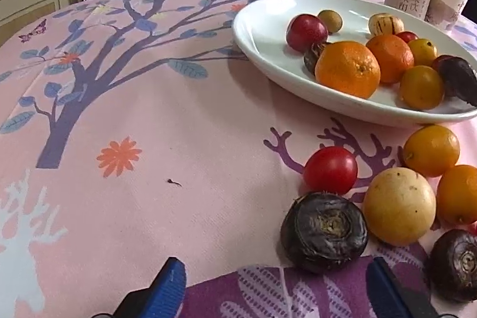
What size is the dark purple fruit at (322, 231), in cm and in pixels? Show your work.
Physical size ≈ 3.8 cm
Opposite edges: (304, 195), (340, 267)
Apparent size = sqrt((340 - 304)^2 + (267 - 195)^2) = 80 px
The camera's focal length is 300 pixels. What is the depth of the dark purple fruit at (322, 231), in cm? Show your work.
Distance = focal length * physical size / apparent size = 300 * 3.8 / 80 = 14.2 cm
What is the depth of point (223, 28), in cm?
30.9
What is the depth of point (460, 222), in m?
0.16
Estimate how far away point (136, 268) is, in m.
0.14
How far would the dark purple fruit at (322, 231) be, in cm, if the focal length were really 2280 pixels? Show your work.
Distance = focal length * physical size / apparent size = 2280 * 3.8 / 80 = 108.3 cm
